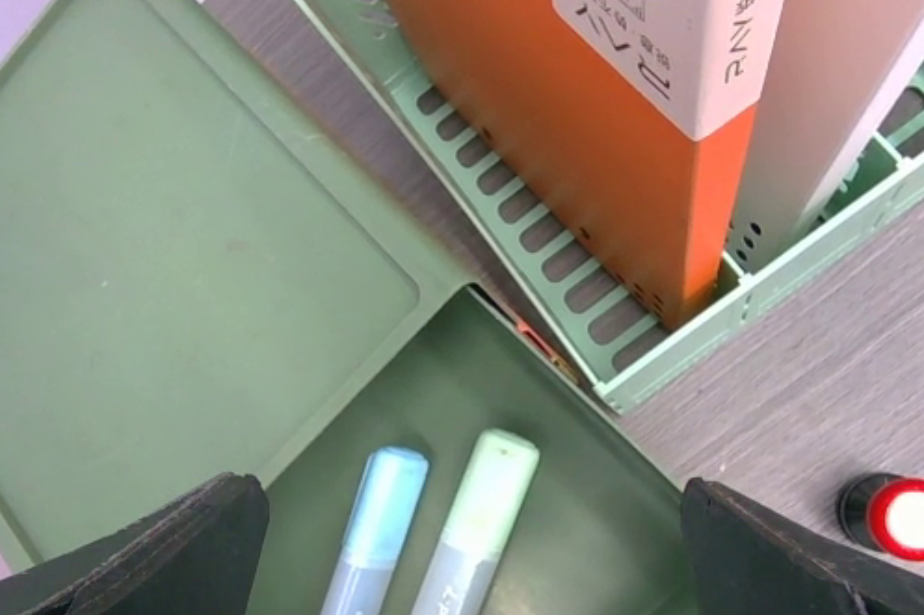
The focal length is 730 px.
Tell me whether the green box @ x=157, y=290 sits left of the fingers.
yes
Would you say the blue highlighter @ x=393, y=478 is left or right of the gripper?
Left, judging by the image.
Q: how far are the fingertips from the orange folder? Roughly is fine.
13 cm away.
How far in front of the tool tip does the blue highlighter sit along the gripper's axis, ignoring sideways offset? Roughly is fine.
7 cm.
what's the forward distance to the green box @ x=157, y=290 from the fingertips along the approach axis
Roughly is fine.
11 cm from the fingertips.
